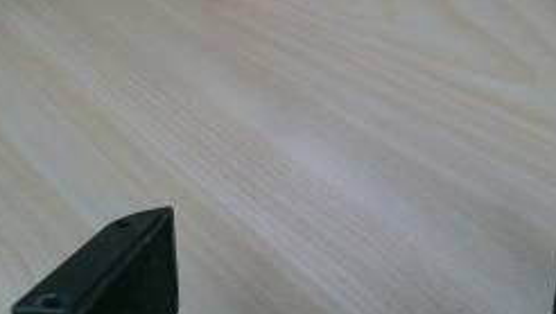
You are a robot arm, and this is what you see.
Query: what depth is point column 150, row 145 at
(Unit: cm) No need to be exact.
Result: 17 cm.
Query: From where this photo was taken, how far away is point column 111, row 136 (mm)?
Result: 177 mm.
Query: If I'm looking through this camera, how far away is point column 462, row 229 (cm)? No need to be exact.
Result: 13 cm.
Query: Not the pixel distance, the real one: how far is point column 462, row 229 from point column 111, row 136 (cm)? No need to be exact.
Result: 12 cm.
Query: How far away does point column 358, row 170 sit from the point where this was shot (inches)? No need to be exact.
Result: 6 in.
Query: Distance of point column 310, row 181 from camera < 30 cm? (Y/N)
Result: Y.
